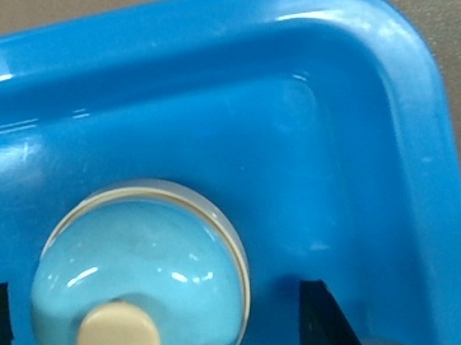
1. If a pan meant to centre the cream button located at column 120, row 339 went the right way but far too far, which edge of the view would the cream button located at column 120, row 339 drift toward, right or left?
right
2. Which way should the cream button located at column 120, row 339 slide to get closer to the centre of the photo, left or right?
right
